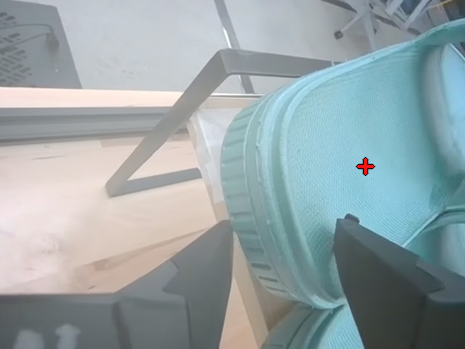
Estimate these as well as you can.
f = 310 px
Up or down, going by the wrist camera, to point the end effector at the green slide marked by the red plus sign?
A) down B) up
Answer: B
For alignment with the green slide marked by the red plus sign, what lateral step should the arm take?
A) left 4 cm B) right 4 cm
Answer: B
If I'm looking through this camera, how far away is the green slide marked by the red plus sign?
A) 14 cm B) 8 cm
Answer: A
